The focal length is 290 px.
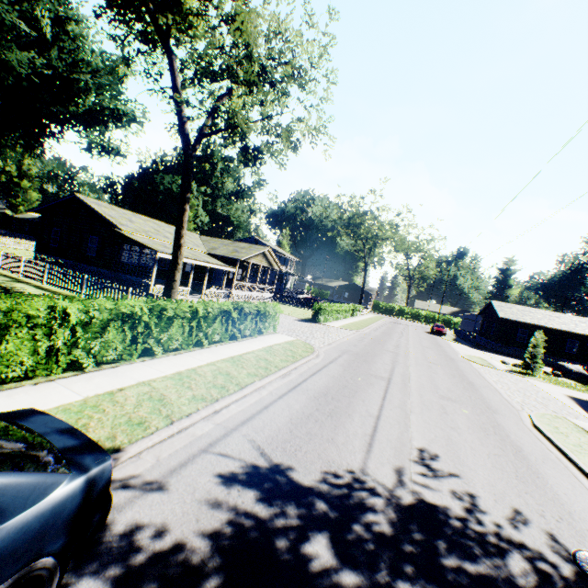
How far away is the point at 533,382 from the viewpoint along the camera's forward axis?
20.4 m

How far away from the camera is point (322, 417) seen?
7809mm

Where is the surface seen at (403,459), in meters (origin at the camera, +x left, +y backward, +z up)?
(-2.45, -6.55, -3.70)

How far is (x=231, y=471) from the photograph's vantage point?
4.99 m

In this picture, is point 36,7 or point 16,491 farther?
point 36,7

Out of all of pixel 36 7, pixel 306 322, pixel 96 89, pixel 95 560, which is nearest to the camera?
pixel 95 560

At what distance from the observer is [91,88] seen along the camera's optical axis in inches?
1603

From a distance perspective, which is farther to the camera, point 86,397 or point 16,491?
point 86,397

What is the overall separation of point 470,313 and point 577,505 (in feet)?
261

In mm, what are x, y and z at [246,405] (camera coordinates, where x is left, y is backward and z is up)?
(1222, -7594, -2883)

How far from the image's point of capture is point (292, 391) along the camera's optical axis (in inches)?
362

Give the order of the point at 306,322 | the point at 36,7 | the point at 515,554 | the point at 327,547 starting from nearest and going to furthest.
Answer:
the point at 327,547 < the point at 515,554 < the point at 306,322 < the point at 36,7

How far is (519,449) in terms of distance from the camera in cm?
849

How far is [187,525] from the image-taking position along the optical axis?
3.82 metres

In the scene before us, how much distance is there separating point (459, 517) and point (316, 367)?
7.71m

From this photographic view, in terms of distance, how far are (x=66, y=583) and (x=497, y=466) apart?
335 inches

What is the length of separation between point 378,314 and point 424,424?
2428 inches

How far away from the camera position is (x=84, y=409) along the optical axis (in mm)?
5695

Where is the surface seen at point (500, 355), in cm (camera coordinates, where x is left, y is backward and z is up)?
(-2431, -3466, -720)

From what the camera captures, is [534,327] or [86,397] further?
[534,327]

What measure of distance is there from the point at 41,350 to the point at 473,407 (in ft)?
45.9

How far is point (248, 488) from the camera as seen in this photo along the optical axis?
4691mm

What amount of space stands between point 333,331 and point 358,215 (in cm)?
3266
